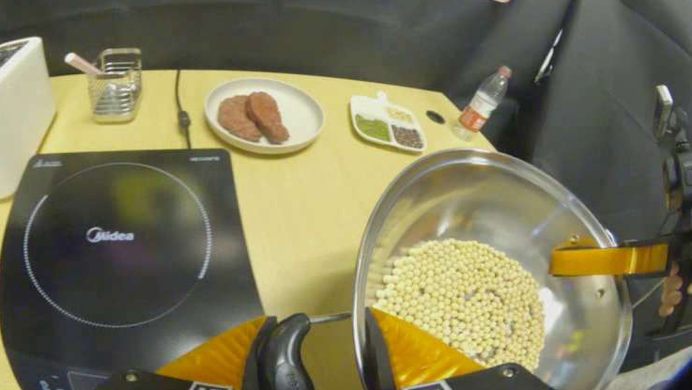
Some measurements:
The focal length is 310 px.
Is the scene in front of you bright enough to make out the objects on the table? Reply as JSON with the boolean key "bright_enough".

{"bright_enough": true}

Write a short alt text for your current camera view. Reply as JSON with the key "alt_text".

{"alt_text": "A metal pan of pale round beans beside a black Midea cooktop on a light wooden table, with a plate of meat-like items behind"}

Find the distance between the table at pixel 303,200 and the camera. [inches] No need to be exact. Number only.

15

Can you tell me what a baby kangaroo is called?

A joey

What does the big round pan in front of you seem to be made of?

It seems to be made of shiny metal, probably stainless steel.

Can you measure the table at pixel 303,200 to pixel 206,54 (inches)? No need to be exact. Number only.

14

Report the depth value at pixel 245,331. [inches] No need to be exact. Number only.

5

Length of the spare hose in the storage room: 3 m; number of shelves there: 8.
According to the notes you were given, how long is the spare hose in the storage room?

The spare hose is 3 m long.

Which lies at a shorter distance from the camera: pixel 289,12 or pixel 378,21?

pixel 289,12

